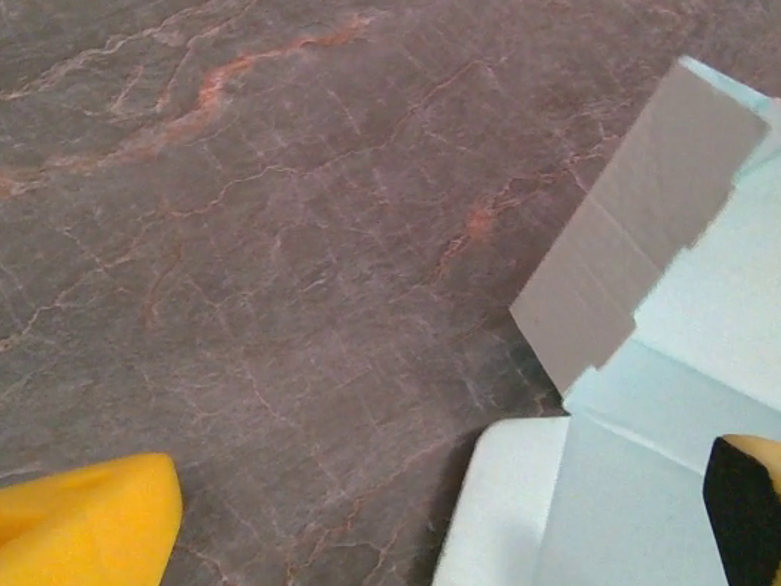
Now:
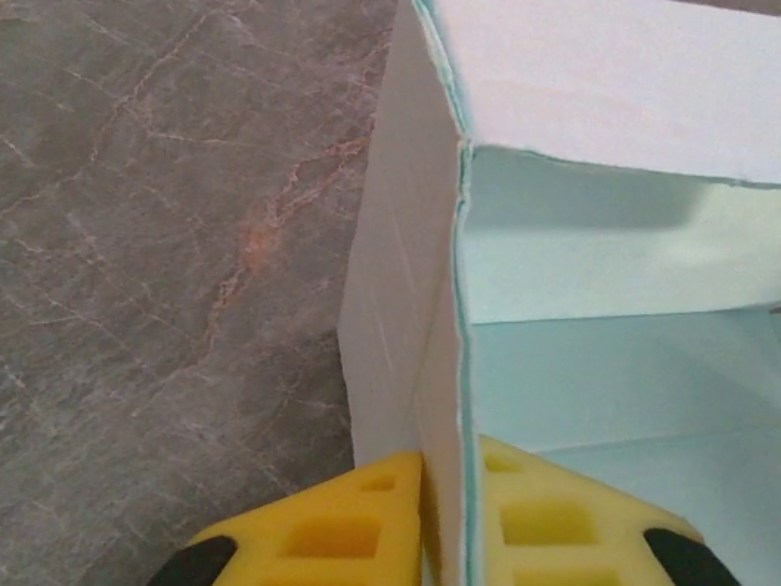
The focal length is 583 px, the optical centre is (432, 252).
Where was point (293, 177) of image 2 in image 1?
[506, 186]
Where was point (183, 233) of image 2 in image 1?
[435, 202]
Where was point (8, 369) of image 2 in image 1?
[329, 250]
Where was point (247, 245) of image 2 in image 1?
[471, 221]
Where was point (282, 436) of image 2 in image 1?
[470, 347]
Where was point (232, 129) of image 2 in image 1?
[475, 143]
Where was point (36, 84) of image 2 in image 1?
[368, 83]
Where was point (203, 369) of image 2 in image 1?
[432, 289]
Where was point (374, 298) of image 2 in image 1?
[575, 268]
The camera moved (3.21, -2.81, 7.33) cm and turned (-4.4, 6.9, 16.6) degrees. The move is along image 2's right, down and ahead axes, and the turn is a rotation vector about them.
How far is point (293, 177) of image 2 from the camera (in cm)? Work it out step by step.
Match in image 1: (506, 186)
Lens distortion: small
With the camera's turn undone = (506, 186) rotated by (4.4, -6.9, -16.6) degrees = (408, 133)
Shift in x = 408 - 293 = 115 px
Pixels from centre = 408 - 432 = -24 px
Depth = (focal length × move right - pixels from centre × move ahead) / shift = (583 × 3.21 - (-24) × 7.33) / 115 = (1871.43 - (-175.92)) / 115 = 2047.35 / 115 = 17.8 cm
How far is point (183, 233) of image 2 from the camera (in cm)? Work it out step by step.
Match in image 1: (435, 202)
Lens distortion: small
With the camera's turn undone = (435, 202) rotated by (4.4, -6.9, -16.6) degrees = (344, 168)
Shift in x = 344 - 183 = 161 px
Pixels from centre = 344 - 432 = -88 px
Depth = (focal length × move right - pixels from centre × move ahead) / shift = (583 × 3.21 - (-88) × 7.33) / 161 = (1871.43 - (-645.04)) / 161 = 2516.47 / 161 = 15.6 cm
